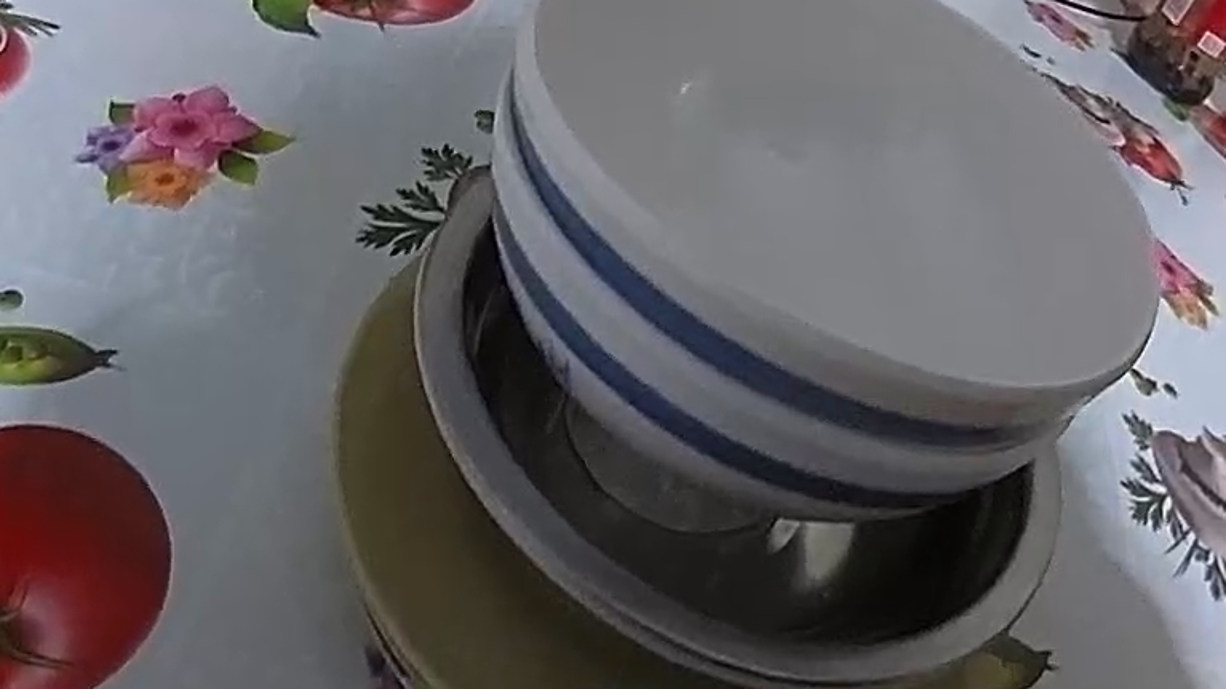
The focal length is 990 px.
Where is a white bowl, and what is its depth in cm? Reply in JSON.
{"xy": [697, 403], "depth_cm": 12.7}
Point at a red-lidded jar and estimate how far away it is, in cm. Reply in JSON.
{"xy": [1212, 7], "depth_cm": 42.9}
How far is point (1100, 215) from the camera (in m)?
0.140
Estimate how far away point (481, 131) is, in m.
0.287
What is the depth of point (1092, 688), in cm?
22.4
